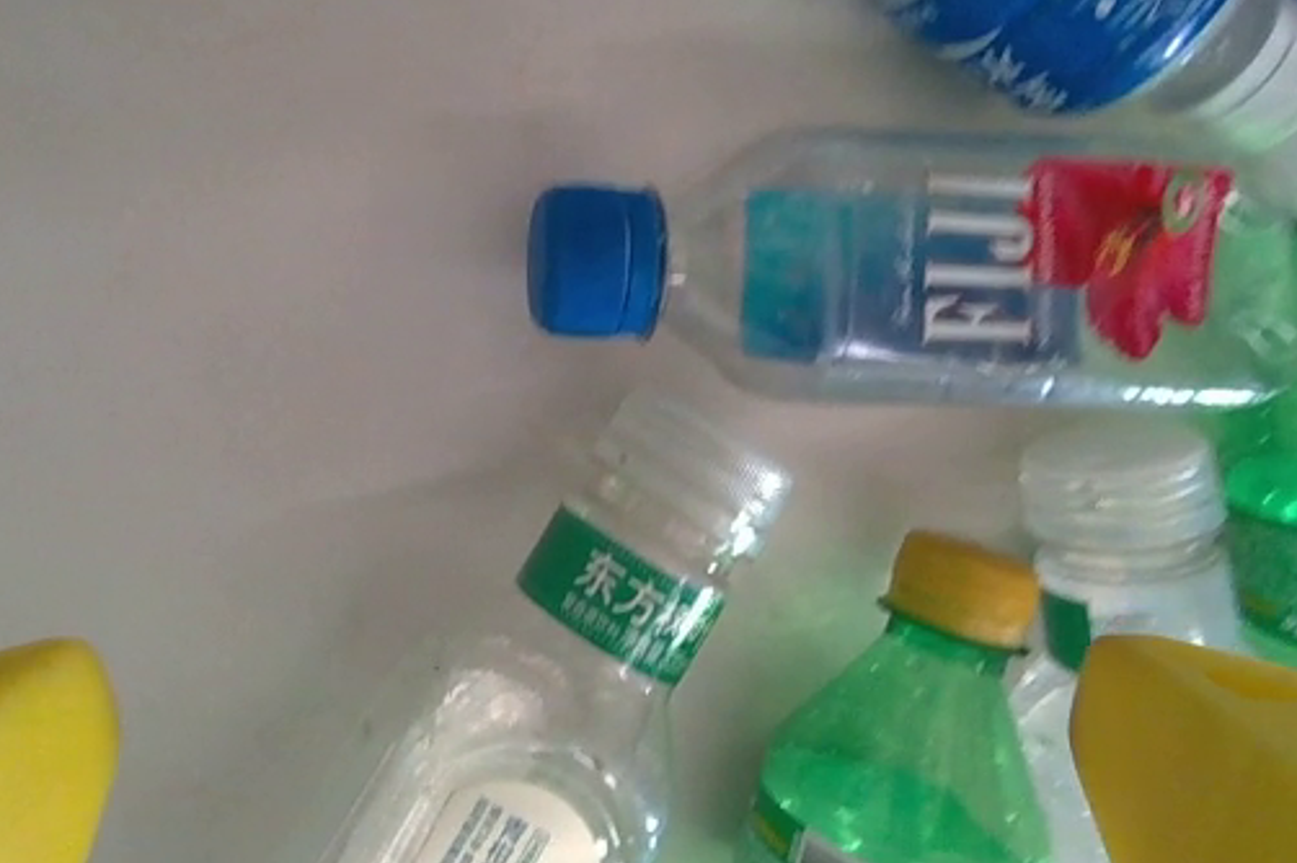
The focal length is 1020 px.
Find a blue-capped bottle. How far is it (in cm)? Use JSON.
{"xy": [851, 264], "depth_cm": 19.1}
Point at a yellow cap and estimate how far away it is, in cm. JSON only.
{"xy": [962, 587], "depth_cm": 21.1}
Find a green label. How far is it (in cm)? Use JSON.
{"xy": [634, 611], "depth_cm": 19.1}
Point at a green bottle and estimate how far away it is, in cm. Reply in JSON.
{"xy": [897, 825], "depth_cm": 19.8}
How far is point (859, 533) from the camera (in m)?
0.250
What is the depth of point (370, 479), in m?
0.227
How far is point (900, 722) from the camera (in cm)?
21.0
